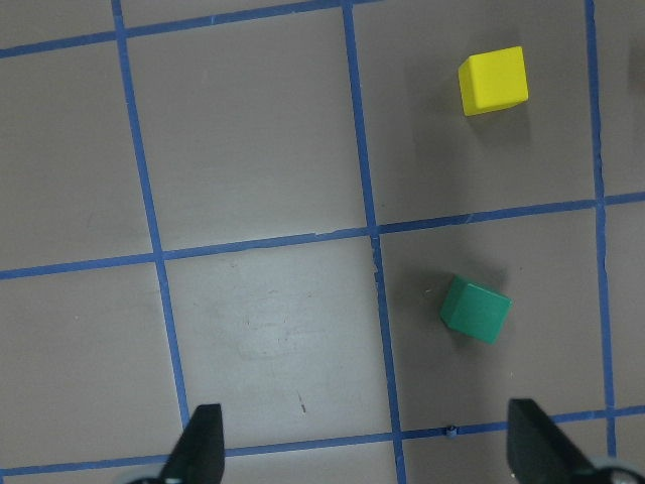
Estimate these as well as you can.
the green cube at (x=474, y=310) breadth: 0.060 m
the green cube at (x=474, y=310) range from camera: 0.463 m
